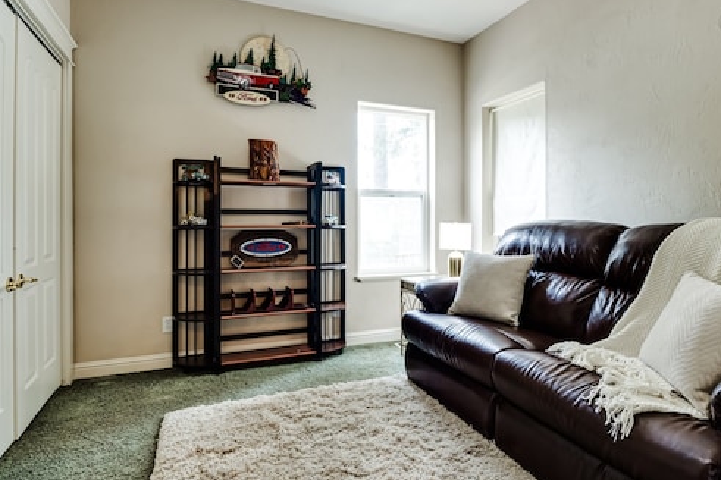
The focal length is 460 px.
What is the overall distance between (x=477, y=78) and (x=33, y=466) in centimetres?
401

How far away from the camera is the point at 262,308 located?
11.8ft

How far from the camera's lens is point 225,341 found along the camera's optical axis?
365 centimetres

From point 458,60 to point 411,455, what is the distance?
355 centimetres

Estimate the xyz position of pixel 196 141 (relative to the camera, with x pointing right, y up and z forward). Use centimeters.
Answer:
(-122, 74, 353)

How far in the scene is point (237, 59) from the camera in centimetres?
359

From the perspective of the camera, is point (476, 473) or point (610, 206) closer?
point (476, 473)

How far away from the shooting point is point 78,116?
325cm

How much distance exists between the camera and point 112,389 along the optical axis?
3.11 meters

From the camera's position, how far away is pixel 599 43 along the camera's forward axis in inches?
112

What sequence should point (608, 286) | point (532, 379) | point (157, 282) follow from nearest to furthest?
point (532, 379) < point (608, 286) < point (157, 282)

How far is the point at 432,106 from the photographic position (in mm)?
4240

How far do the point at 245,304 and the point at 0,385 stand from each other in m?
1.55

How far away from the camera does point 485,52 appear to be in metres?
4.00

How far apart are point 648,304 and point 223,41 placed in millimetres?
3326

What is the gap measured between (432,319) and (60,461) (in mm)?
1919

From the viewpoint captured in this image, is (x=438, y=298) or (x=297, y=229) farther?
(x=297, y=229)

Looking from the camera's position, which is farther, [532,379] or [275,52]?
[275,52]

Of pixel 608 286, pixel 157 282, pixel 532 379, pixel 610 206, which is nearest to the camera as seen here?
pixel 532 379

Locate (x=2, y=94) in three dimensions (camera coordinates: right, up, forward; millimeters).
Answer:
(-1629, 668, 2188)

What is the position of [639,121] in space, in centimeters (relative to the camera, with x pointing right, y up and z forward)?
(166, 71, 262)

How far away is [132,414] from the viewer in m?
2.72

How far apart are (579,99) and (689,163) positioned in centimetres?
91
